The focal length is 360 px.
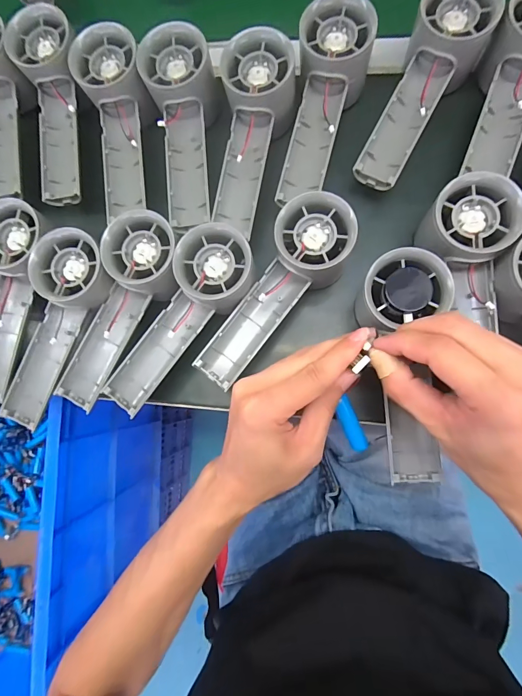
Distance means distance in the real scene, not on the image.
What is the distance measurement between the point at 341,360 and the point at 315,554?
25.4 centimetres

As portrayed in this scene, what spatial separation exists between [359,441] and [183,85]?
314 mm

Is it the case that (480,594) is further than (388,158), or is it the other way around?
(480,594)

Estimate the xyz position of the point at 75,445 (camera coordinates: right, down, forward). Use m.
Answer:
(-0.244, 0.129, 0.475)

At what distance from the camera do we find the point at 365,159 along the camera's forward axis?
0.290 metres

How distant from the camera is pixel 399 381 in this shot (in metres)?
0.215

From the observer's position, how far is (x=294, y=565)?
37.3cm

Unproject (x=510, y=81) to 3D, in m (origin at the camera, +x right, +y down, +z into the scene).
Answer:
(0.193, -0.207, 0.279)

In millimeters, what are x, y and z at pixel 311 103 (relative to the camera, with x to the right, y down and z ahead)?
(42, -203, 299)

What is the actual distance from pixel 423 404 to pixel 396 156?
7.82 inches

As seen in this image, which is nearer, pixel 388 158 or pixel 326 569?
pixel 388 158

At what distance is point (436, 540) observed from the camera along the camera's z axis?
15.03 inches

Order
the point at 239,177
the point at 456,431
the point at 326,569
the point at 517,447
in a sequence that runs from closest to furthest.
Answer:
the point at 517,447
the point at 456,431
the point at 239,177
the point at 326,569

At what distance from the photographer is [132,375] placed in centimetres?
29.3

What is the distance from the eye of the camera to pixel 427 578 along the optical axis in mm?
350

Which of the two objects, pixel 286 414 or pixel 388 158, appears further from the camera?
pixel 388 158

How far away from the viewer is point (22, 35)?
304mm

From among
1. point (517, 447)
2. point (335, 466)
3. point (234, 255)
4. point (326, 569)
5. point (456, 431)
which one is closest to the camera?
point (517, 447)

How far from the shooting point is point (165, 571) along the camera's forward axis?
0.877ft

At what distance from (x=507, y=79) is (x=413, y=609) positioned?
0.445 metres

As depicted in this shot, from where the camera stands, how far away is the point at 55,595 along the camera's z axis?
0.423m

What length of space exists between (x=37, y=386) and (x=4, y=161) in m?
0.212

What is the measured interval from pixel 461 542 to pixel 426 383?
29.0 centimetres
